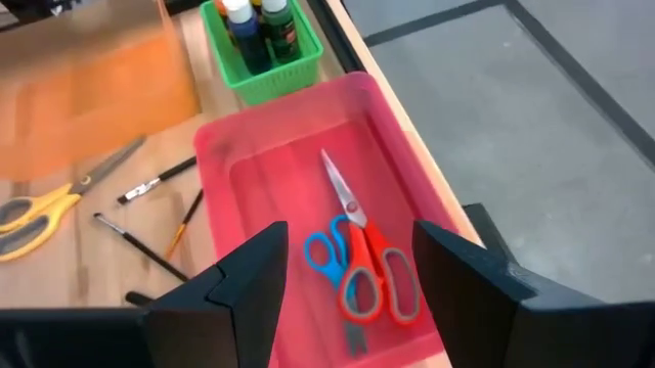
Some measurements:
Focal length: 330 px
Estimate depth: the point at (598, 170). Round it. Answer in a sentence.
Seen from the camera, the point at (598, 170) lies at a depth of 121 centimetres.
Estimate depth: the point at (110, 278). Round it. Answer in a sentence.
Seen from the camera, the point at (110, 278) lies at a depth of 34 centimetres.
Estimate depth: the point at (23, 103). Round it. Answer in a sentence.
Seen from the camera, the point at (23, 103) lies at a depth of 45 centimetres.
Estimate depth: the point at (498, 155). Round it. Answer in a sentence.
Seen from the camera, the point at (498, 155) lies at a depth of 127 centimetres.
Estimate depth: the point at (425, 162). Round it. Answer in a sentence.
Seen from the camera, the point at (425, 162) lies at a depth of 30 centimetres.
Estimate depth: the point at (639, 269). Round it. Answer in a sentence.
Seen from the camera, the point at (639, 269) lies at a depth of 106 centimetres.
